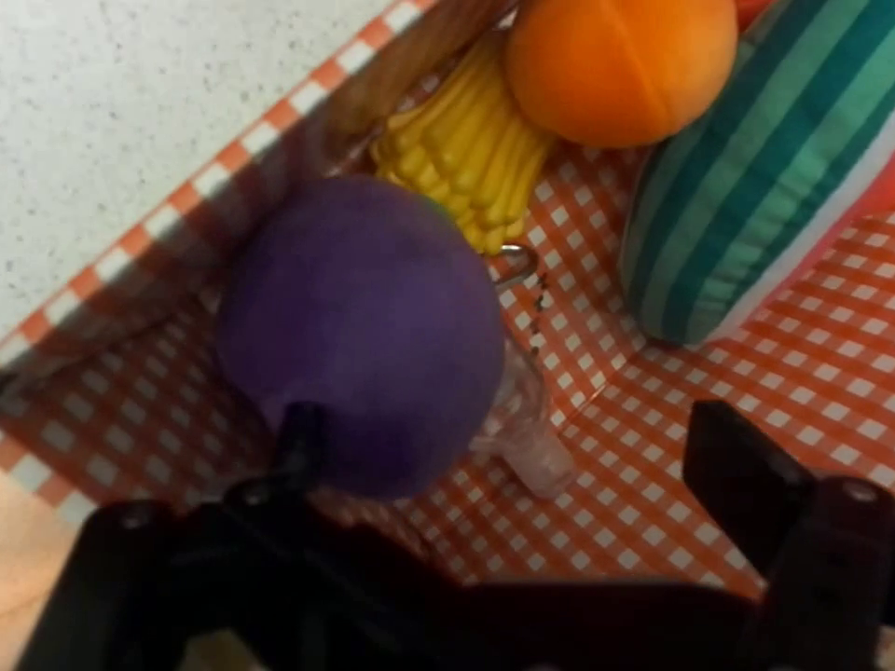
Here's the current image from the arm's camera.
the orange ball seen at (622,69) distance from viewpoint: 6.5 in.
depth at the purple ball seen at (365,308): 5.9 in.
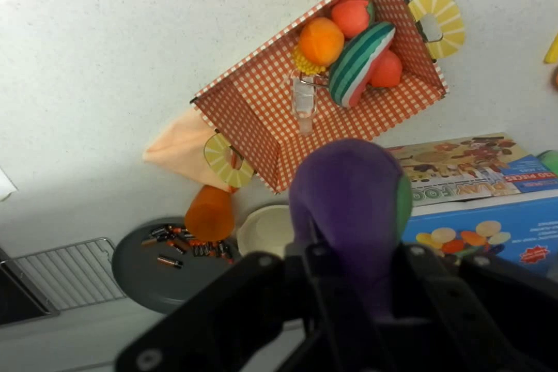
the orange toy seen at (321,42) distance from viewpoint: 17.9 in.
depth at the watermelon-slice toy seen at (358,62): 18.1 in.
